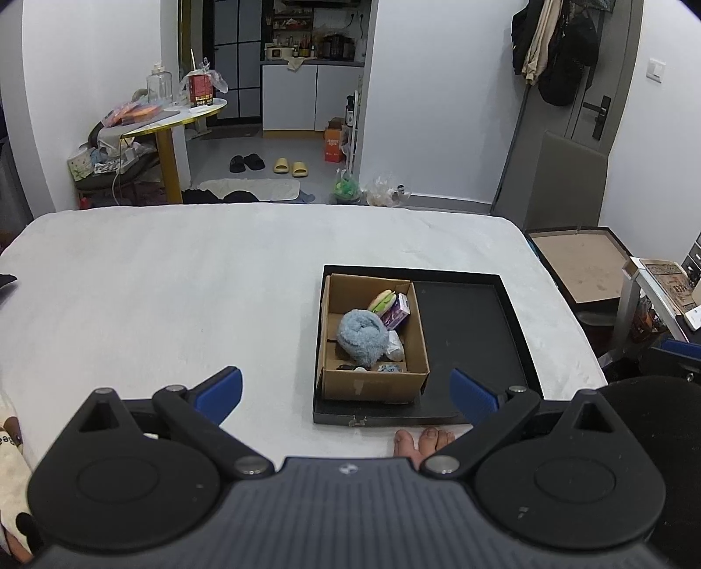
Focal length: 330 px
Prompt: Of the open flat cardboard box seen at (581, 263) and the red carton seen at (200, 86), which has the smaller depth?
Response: open flat cardboard box

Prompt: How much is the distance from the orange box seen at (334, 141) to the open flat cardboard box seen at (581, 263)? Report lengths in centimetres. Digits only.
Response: 190.9

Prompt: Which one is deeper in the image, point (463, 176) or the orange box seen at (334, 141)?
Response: orange box seen at (334, 141)

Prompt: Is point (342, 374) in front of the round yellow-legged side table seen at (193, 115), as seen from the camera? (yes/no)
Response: Yes.

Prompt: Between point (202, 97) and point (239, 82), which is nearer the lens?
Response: point (202, 97)

